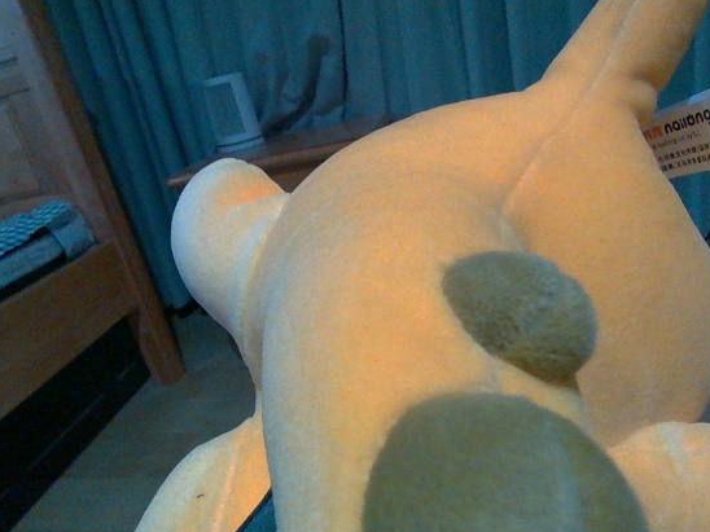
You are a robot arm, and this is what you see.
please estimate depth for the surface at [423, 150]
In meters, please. 0.114 meters.
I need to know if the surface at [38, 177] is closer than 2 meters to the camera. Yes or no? Yes.
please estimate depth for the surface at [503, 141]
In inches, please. 4.7 inches.
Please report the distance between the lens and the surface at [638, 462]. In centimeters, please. 10.3 centimeters.
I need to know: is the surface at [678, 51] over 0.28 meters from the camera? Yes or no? No.
